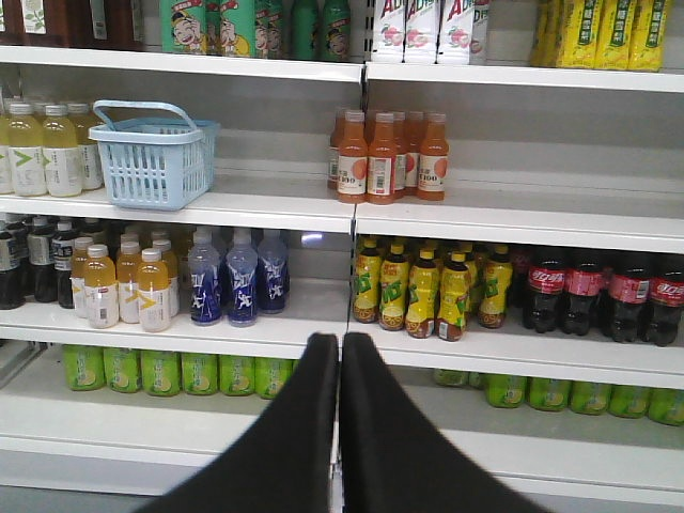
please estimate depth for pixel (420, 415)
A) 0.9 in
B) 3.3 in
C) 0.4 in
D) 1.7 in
B
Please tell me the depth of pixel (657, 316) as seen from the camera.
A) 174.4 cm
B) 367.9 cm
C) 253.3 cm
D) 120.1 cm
D
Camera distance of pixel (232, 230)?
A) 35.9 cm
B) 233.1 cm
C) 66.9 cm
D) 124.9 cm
D
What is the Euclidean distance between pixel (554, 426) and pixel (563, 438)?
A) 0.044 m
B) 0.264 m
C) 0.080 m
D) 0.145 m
A
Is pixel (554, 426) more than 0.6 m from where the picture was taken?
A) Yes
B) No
A
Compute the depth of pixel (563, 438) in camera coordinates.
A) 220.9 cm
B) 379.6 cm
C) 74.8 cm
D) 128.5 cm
D
